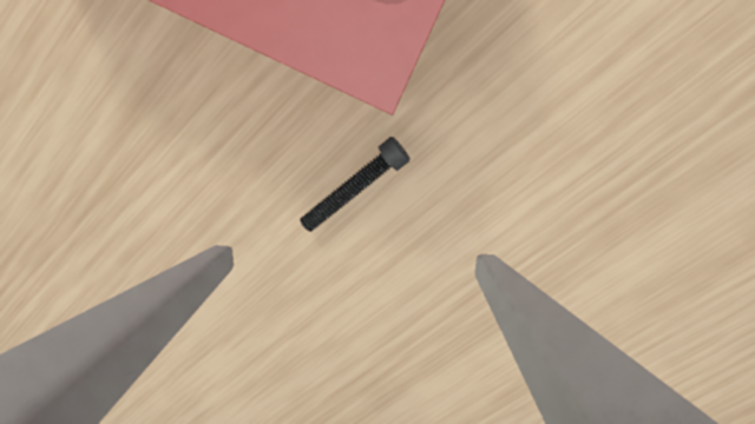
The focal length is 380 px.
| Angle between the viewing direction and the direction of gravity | 20 degrees |
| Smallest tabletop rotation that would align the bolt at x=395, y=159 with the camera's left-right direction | 40 degrees |
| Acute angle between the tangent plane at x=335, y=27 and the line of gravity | 90 degrees |
